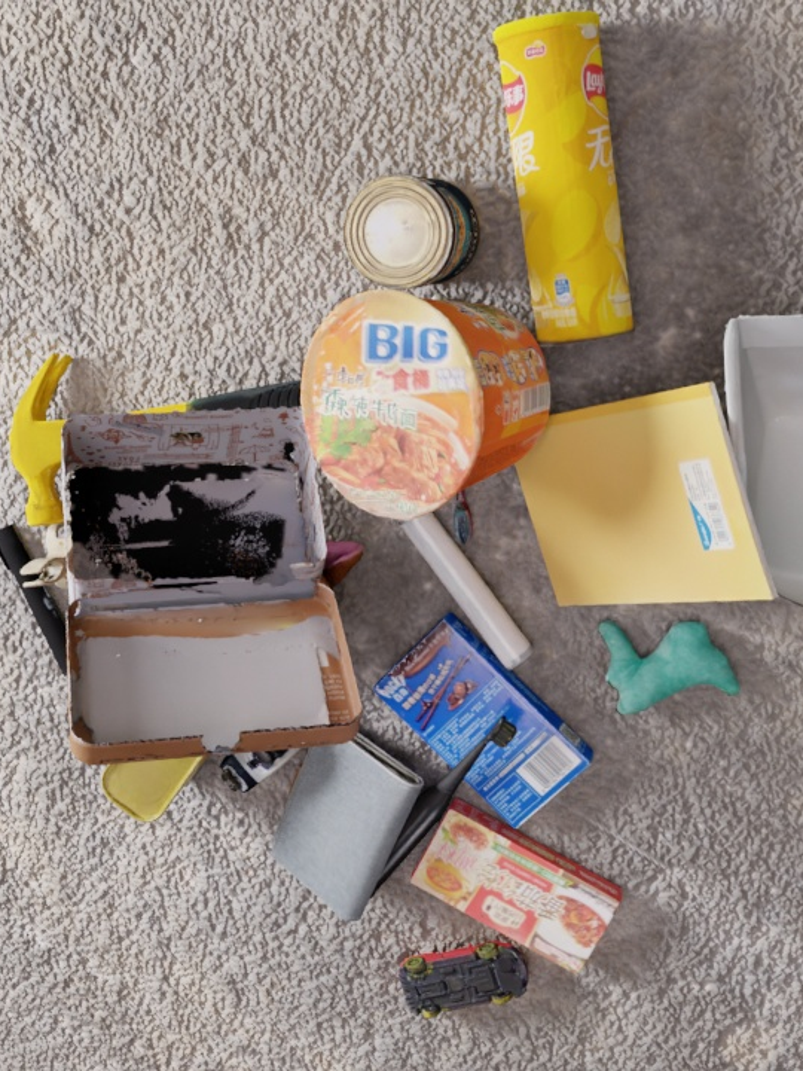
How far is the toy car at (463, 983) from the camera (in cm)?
110.0
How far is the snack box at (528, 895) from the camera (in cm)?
107.6
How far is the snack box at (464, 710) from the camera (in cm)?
105.0
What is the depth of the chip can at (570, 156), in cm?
92.7
